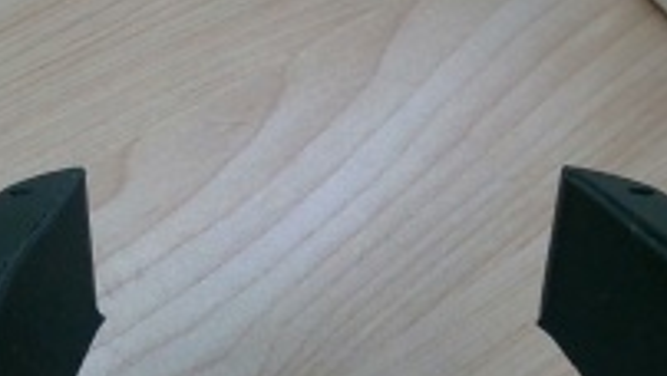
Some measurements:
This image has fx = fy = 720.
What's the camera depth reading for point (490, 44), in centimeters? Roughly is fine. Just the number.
22

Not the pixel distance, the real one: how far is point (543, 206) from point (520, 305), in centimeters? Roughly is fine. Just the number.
3

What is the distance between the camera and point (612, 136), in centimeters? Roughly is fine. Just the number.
20

